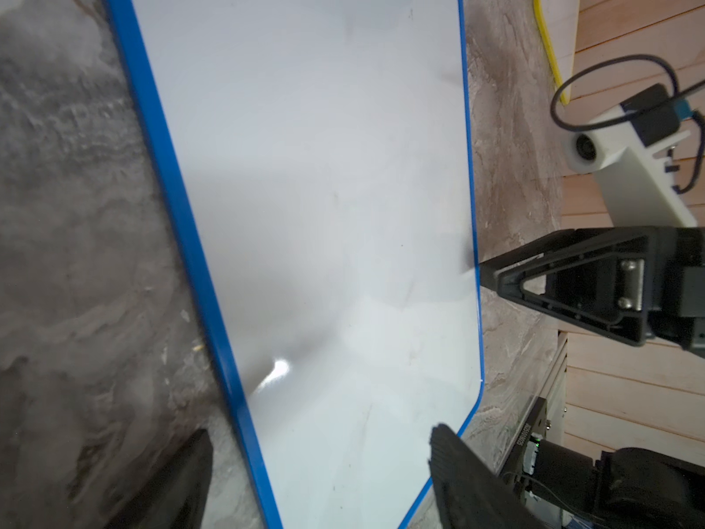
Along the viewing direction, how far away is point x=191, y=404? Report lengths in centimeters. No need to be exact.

9 centimeters

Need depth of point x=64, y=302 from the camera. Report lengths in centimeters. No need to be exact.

6 centimeters

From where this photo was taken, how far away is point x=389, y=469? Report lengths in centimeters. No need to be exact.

17 centimeters

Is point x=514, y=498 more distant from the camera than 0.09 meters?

nope

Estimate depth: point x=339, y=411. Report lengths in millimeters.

138 millimeters

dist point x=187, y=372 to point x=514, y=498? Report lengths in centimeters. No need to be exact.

9 centimeters

